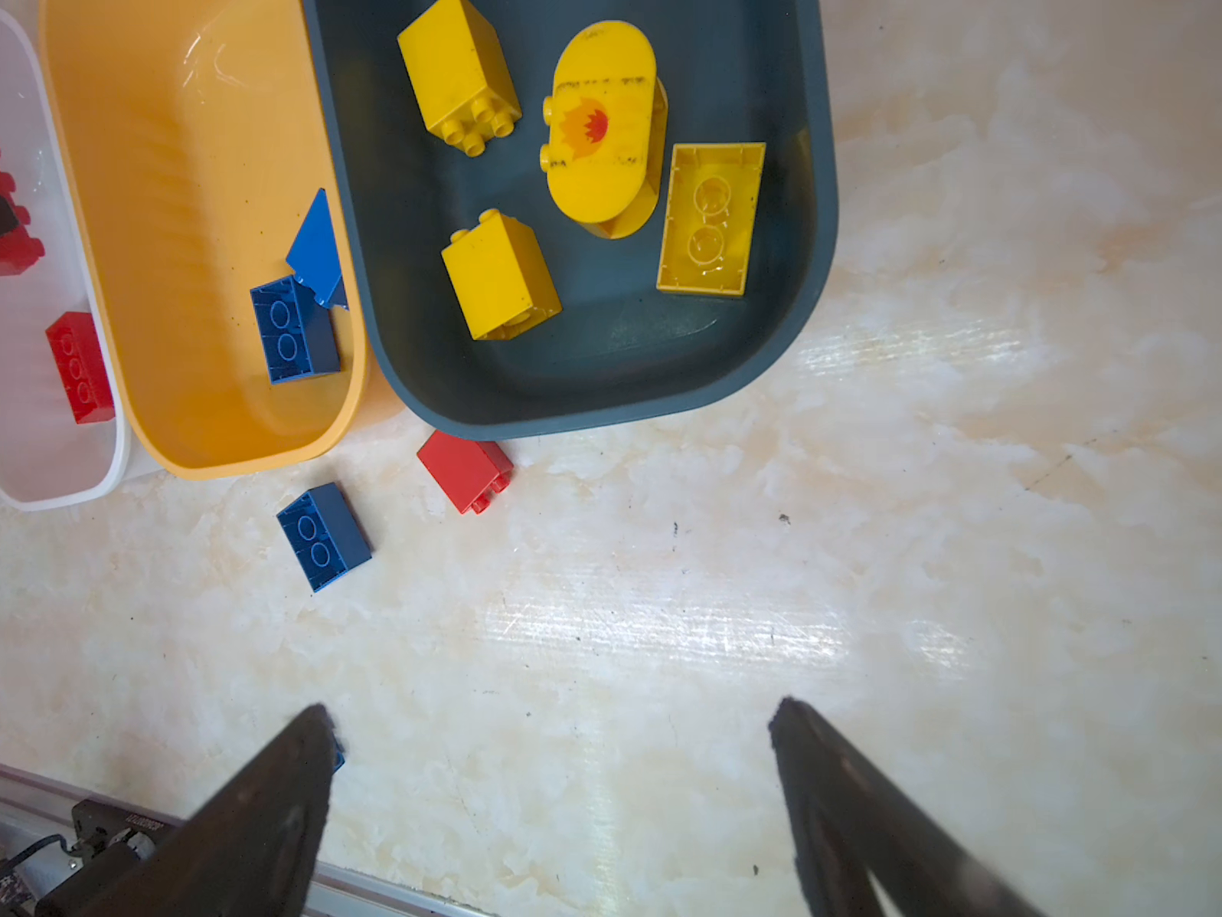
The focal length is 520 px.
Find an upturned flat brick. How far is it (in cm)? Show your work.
Location: (709, 219)
Edge pixels: (667, 211), (754, 222)
Size in the image = √((754 - 667)² + (222 - 211)²) = 88 px
Real size ≈ 3.1 cm
Distance = focal length · real size / size in the image = 520 · 3.1 / 88 = 18.3 cm
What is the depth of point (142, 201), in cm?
28.2
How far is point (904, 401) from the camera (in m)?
0.194
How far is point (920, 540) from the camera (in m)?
0.199
